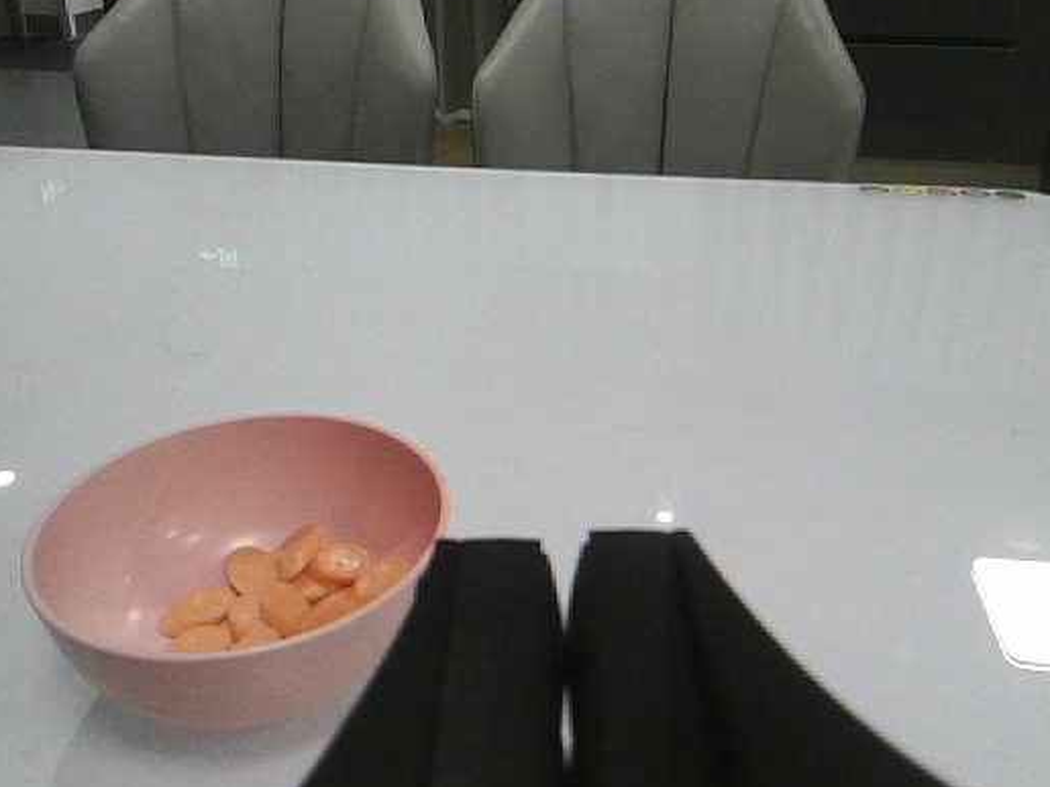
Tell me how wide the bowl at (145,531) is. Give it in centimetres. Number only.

12.5

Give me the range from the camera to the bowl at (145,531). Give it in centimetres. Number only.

36.9

